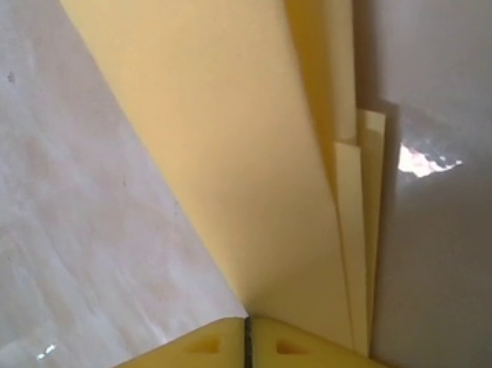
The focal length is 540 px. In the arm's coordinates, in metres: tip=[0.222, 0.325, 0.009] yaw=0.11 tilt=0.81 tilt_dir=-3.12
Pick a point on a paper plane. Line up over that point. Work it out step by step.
Paper plane: at (209, 55)
Going straight down, the gripper lands at: (262, 340)
Offset right in the image ≈ -0.003 m
Offset up in the image ≈ 0.052 m
Image right, in the arm's axes = (cos(yaw), sin(yaw)) = (cos(0.11), sin(0.11)) = (0.994, 0.110)
Image up, in the arm's axes = (-sin(yaw), cos(yaw)) = (-0.110, 0.994)
Move = offset right × image right + offset up × image up = -0.003 × (0.994, 0.110) + 0.052 × (-0.110, 0.994) = (-0.009, 0.051) m
Target = tip + move = (0.222, 0.325) + (-0.009, 0.051) = (0.213, 0.376) m
Length of the move = √((-0.009)² + 0.051²) = 0.052 m
Lined up before moving (within 0.02 m)? 0.052 ≥ 0.02, so no
